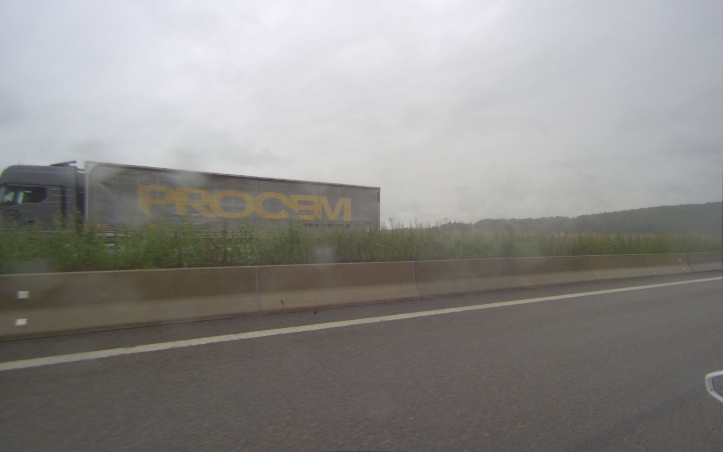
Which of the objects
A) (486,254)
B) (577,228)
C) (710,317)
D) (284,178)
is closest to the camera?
(710,317)

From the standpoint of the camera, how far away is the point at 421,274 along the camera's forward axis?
8.46 meters

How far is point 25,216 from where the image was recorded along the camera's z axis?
5864 millimetres

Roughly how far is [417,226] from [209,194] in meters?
10.8

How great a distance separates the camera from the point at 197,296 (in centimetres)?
612

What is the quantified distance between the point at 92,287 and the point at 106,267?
1.08 m

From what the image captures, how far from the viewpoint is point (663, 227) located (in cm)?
1709

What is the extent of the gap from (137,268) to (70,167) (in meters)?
11.4

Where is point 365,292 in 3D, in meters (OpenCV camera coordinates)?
(0.03, 1.25, 7.62)

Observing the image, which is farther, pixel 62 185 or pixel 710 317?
pixel 62 185

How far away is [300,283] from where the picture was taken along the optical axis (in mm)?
7034

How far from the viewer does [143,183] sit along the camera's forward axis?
15.5 m

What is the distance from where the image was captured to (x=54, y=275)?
17.1 ft

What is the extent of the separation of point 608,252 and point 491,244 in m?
5.46

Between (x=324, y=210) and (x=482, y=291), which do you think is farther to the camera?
(x=324, y=210)

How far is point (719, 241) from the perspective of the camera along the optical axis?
18531mm

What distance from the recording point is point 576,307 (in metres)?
7.39

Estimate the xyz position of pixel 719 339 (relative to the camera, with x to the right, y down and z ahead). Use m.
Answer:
(5.05, 1.52, 5.27)

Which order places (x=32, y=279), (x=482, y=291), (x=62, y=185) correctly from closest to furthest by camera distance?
(x=32, y=279), (x=482, y=291), (x=62, y=185)

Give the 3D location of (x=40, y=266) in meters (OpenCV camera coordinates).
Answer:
(-5.17, 0.59, 5.92)

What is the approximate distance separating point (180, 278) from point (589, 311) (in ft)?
24.0

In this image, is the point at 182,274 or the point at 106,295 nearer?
the point at 106,295

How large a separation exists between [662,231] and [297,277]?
58.6ft
